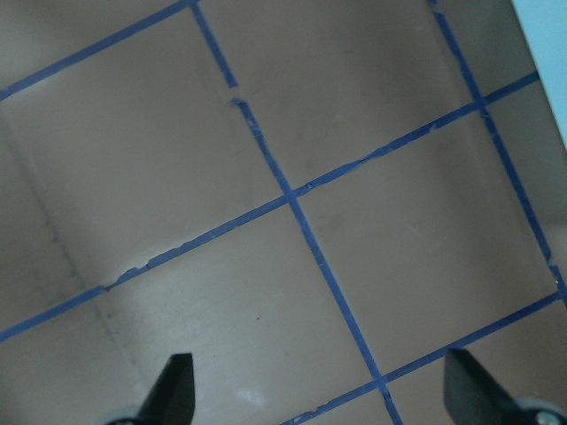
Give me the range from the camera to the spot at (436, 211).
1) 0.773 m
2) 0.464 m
2
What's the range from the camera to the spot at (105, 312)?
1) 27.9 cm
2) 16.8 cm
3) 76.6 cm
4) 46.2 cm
4
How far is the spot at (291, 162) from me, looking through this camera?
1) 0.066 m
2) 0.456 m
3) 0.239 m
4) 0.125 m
2
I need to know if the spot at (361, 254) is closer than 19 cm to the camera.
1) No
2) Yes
1
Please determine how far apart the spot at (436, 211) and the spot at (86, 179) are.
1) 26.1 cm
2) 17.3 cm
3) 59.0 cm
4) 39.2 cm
4
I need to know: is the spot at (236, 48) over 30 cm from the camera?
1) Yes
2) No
1
